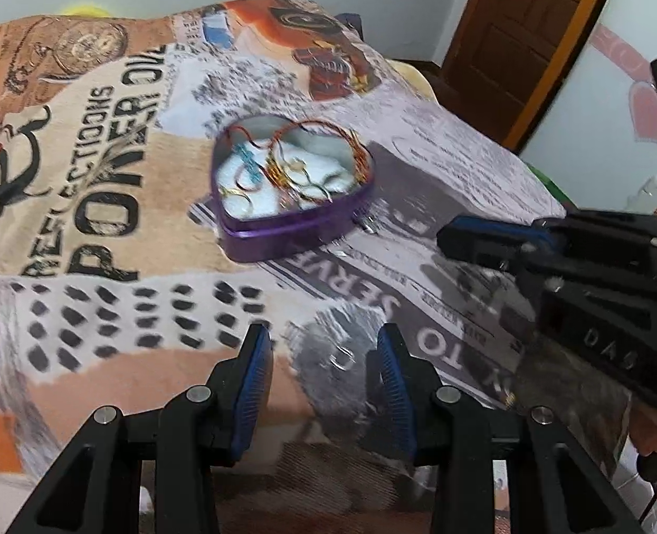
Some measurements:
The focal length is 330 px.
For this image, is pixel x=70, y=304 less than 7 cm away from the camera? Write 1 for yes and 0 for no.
0

